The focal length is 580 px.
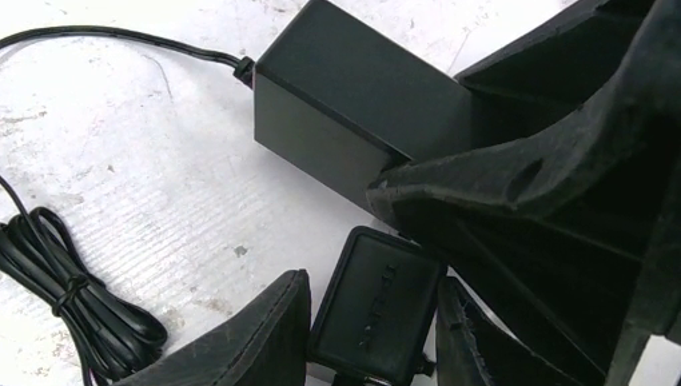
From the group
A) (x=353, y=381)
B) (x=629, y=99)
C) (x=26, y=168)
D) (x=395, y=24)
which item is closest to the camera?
(x=629, y=99)

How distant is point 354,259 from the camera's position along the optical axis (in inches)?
5.44

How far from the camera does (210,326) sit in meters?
0.201

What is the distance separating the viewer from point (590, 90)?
0.437 feet

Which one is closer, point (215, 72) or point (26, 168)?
point (26, 168)

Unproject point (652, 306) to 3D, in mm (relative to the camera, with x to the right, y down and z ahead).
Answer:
(41, 15, 71)

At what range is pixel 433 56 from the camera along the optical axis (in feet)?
0.813

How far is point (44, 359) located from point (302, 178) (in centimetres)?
10.4

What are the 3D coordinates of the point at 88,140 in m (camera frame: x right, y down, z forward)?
(-0.085, -0.017, 0.205)

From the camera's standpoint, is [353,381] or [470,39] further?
[470,39]

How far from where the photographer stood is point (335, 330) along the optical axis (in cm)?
13.2

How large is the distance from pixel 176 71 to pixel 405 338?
0.138 metres

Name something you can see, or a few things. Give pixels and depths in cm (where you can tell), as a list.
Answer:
- bundled black cable [76,295]
- small black plug [378,310]: 13.5 cm

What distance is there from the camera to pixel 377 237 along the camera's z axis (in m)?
0.140

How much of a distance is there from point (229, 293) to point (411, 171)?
0.097 m

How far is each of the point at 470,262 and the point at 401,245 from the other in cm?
1.7

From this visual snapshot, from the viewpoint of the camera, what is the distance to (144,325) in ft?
0.607

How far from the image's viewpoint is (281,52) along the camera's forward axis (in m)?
0.155
